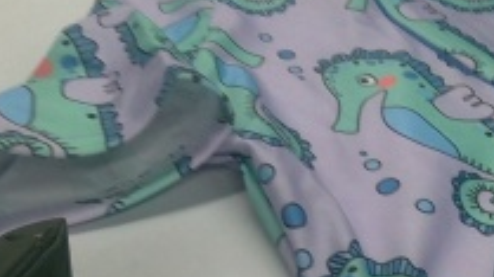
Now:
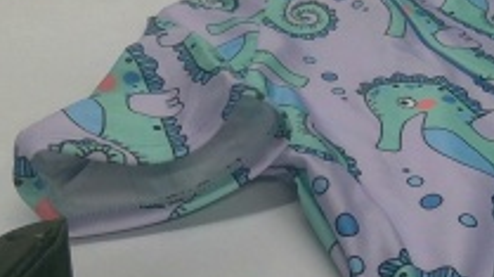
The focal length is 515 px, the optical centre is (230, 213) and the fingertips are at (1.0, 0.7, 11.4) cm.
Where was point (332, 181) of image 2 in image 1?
[278, 168]
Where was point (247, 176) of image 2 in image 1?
[188, 165]
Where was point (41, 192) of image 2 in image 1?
out of view
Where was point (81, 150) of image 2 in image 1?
[0, 143]
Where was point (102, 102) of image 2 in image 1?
[35, 90]
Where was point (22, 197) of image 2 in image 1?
out of view
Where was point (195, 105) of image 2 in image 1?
[133, 90]
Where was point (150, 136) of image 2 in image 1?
[82, 125]
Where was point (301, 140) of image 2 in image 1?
[248, 125]
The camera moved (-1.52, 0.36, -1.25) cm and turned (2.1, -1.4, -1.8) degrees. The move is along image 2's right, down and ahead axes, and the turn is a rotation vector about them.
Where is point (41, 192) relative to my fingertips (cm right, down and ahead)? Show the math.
In image 1: out of view, so can't triangulate
Estimated depth ≈ 17.6 cm
Right of the camera = (x − centre x) × depth / focal length = (41 − 230) × 17.6 / 515 = -6.5 cm
Down from the camera = (y − centre y) × depth / focal length = (192 − 213) × 17.6 / 515 = -0.7 cm
From the fingertips = (right, down, depth) − fingertips = (-6.5, -0.7, 17.6) − (1.0, 0.7, 11.4) = (-7.5, -1.4, 6.2) cm
Is that point where the fingertips would close? no
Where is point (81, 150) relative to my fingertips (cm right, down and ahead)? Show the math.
In image 1: (0, 143)
Lens distortion: small
With the camera's turn undone = (0, 143) rotated by (-2.1, 1.4, 1.8) degrees = (18, 156)
Shift in x = 18 − 81 = -63 px
Pixels from centre = 18 − 230 = -212 px
Depth = (focal length × move right − pixels from centre × move ahead) / shift = (515 × (-1.52) − (-212) × (-1.25)) / (-63) = (-782.8 − 265) / (-63) = -1047.8 / (-63) = 16.6 cm
Right of the camera = (x − centre x) × depth / focal length = (81 − 230) × 16.6 / 515 = -4.8 cm
Down from the camera = (y − centre y) × depth / focal length = (150 − 213) × 16.6 / 515 = -2.0 cm
From the fingertips = (right, down, depth) − fingertips = (-4.8, -2.0, 16.6) − (1.0, 0.7, 11.4) = (-5.8, -2.7, 5.2) cm
Is that point where the fingertips would close? no
